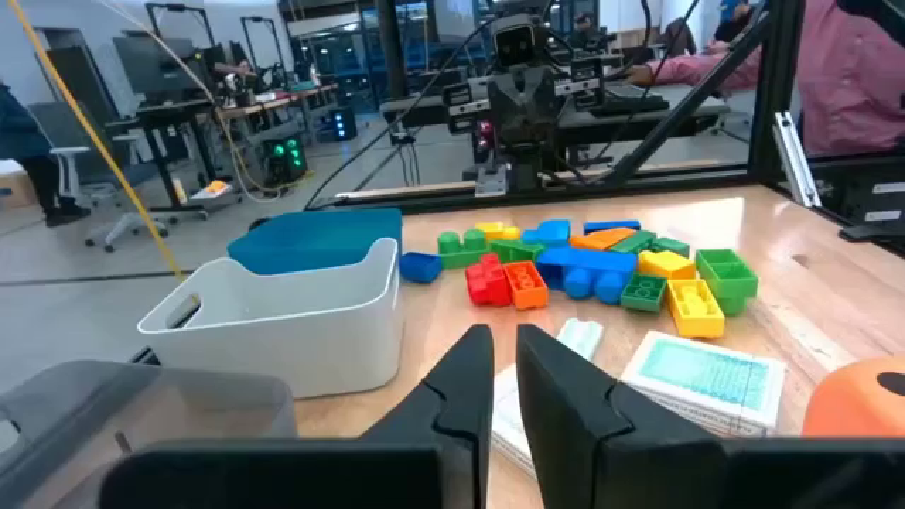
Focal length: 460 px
claw tip to the card distance: 26.1 centimetres
the bricks horizontal side vs hand: right
